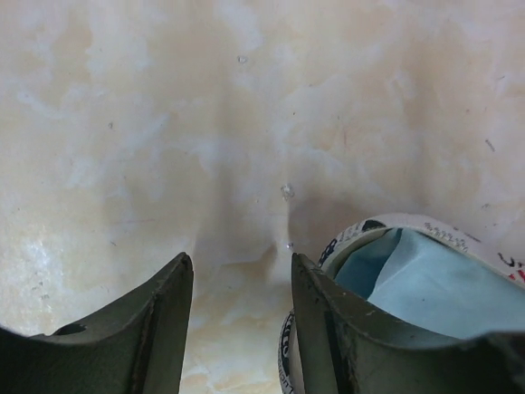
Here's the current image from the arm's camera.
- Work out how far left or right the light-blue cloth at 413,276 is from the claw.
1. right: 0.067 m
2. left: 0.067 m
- 1
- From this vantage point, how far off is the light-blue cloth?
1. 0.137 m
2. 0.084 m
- 1
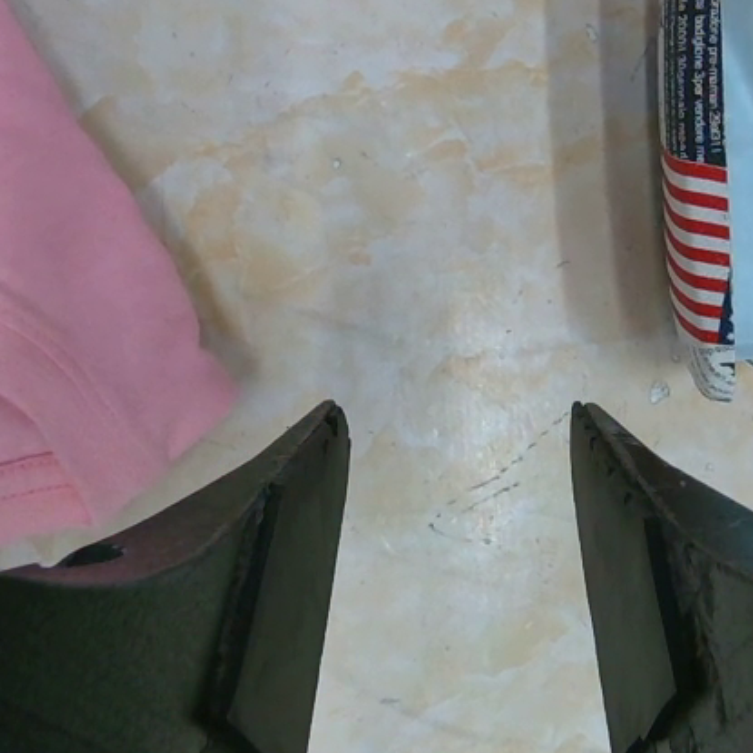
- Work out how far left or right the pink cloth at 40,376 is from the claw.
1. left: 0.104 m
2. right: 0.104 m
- 1
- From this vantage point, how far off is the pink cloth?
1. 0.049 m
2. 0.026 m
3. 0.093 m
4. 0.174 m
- 4
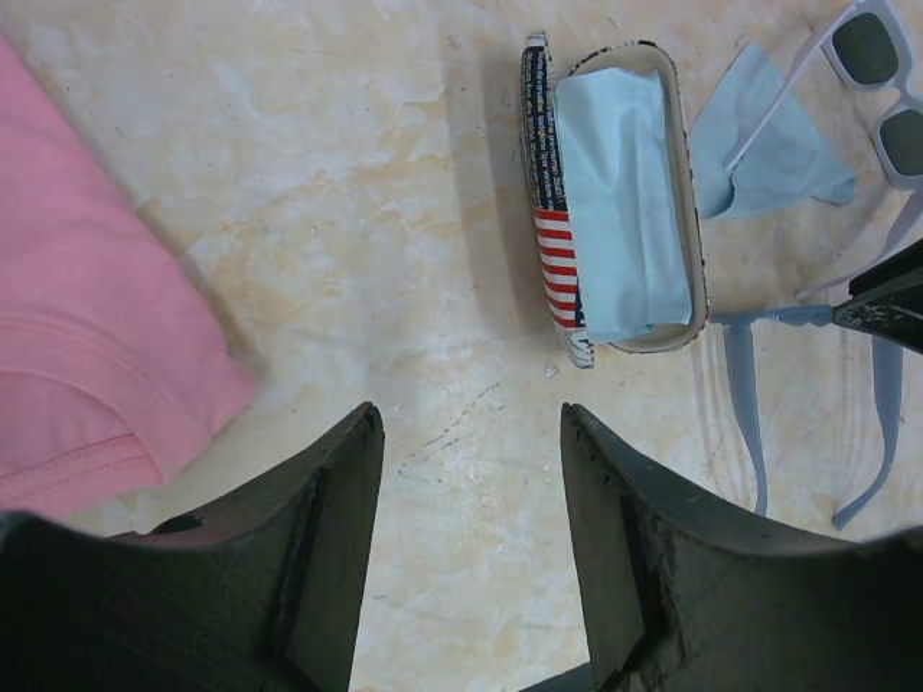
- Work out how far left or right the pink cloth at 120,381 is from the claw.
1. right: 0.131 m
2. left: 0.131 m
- 2
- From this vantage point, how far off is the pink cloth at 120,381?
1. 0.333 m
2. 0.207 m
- 2
